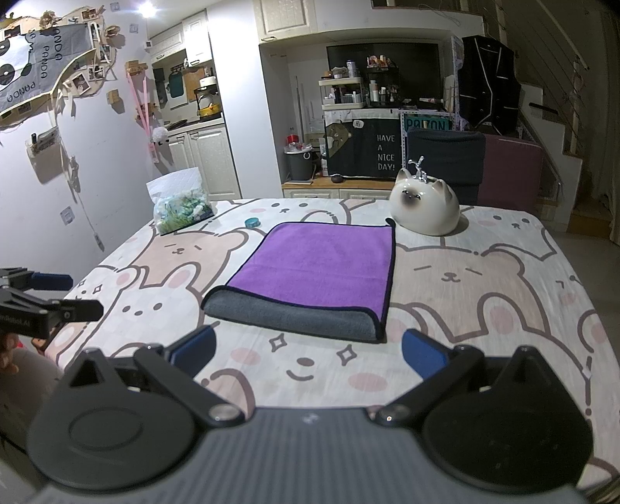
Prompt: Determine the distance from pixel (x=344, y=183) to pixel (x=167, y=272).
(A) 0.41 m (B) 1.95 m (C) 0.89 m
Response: (B)

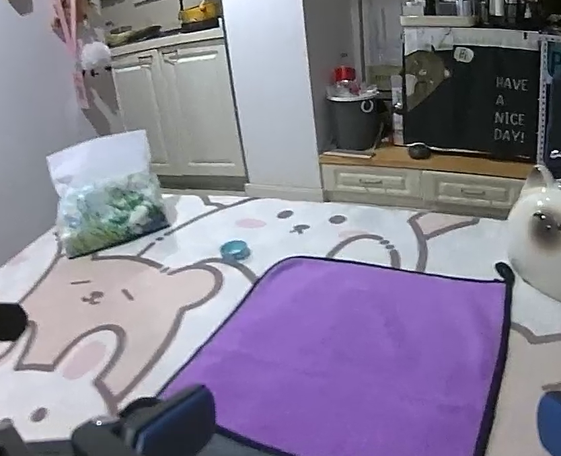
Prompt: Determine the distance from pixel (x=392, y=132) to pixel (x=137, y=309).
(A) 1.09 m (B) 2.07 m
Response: (B)

